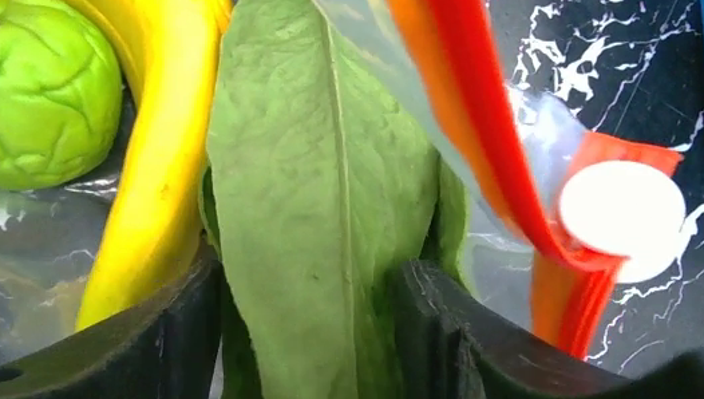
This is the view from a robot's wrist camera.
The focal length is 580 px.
Input: From this vantage point, how far off is the point at [378, 351]? Roughly is fine. Answer in a sentence.
Output: The point at [378, 351] appears at a camera distance of 13 centimeters.
Input: depth from camera for the point at [295, 243]
Roughly is fine. Answer in a sentence.
Output: In camera coordinates, the point at [295, 243] has a depth of 12 centimeters.
Input: What's the camera's distance to the point at [245, 121]? Roughly is fine. Tell me briefly.
Output: The depth at the point at [245, 121] is 13 centimeters.
Input: Quick one: depth of the point at [438, 279]? Roughly is fine. Answer in a sentence.
Output: The z-distance from the camera to the point at [438, 279] is 12 centimeters.
Input: Between the point at [505, 332] and the point at [395, 328], what's the distance? Roughly is fine. Answer in a sentence.
Output: The straight-line distance between the point at [505, 332] and the point at [395, 328] is 4 centimeters.
Input: Checking: how far is the point at [438, 279] from the point at [378, 351]? Roughly is fine. Answer in a sentence.
Output: The Euclidean distance from the point at [438, 279] to the point at [378, 351] measures 2 centimeters.
Input: Compare the point at [505, 332] with the point at [332, 202]: which one is closer to the camera? Answer in a sentence.
Output: Of the point at [505, 332] and the point at [332, 202], the one in front from the camera's view is the point at [505, 332].
Input: what is distance between the point at [332, 202] and the point at [245, 121]
Roughly is fine. Reply in plain English.
Output: Straight-line distance, the point at [332, 202] to the point at [245, 121]: 3 centimeters.
